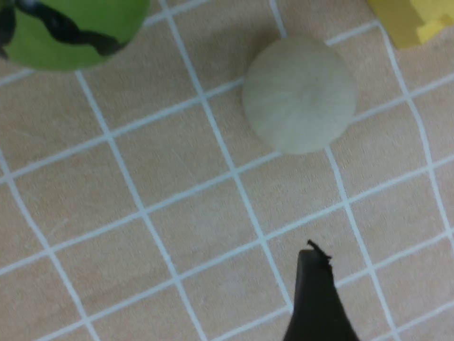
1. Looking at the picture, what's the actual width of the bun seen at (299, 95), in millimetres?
About 56 millimetres.
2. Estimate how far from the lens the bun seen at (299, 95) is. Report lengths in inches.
About 8.1 inches.
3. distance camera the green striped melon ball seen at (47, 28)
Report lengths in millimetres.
About 134 millimetres.
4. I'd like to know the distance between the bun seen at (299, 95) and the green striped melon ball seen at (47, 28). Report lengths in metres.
About 0.114 metres.
